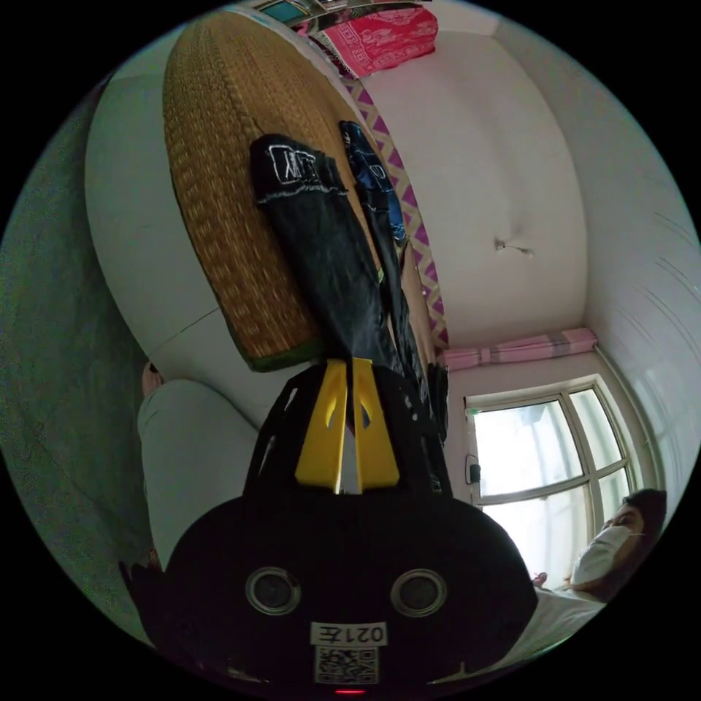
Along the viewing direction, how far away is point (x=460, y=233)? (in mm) 1771 mm or so.
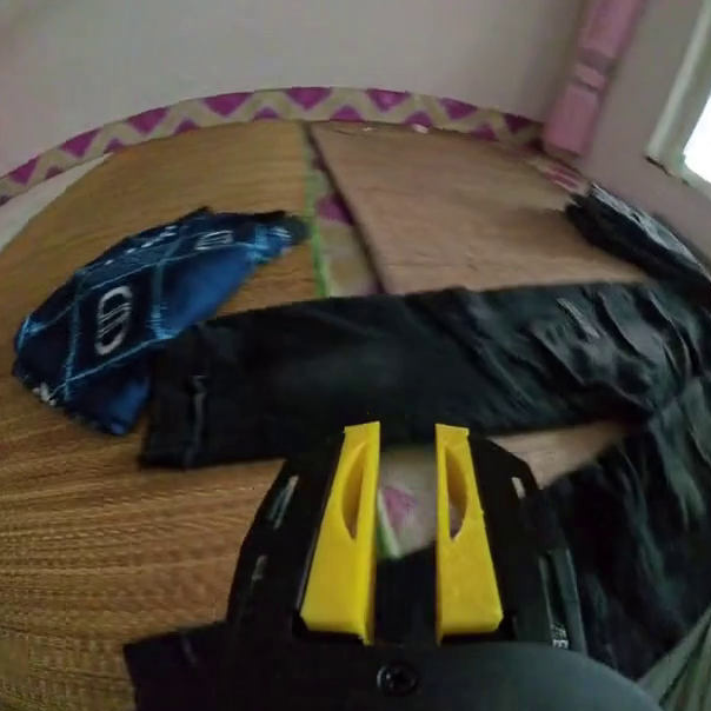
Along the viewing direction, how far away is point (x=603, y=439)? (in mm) 289 mm or so.
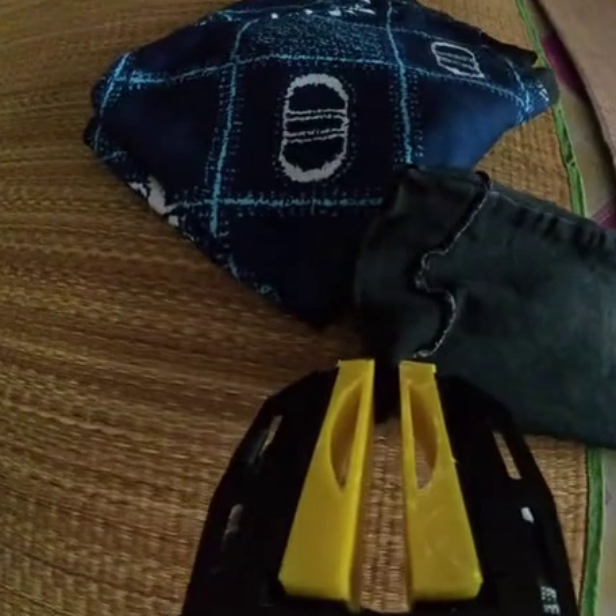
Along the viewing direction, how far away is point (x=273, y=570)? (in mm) 60 mm or so.
